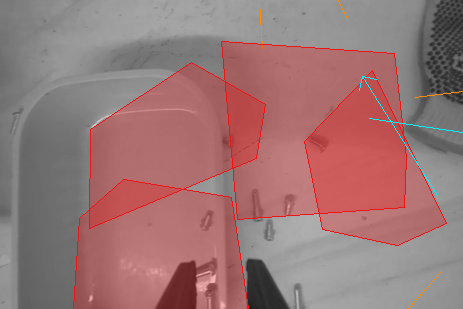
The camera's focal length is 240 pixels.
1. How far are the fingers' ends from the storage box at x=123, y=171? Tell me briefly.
Around 177 millimetres to the storage box at x=123, y=171.
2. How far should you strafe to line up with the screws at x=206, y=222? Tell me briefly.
13 millimetres to the left.
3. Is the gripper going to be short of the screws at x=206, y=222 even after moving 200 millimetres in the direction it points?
nope
